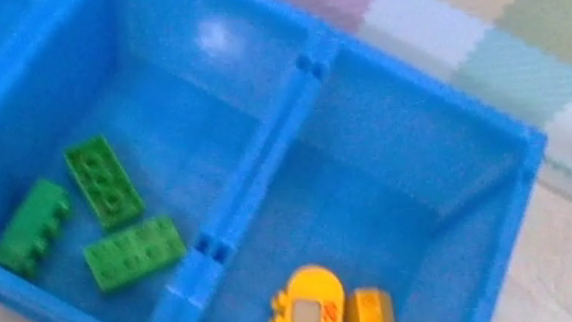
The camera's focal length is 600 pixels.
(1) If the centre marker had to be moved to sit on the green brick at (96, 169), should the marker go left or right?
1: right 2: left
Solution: 2
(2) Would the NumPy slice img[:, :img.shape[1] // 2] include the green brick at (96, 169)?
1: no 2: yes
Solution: 2
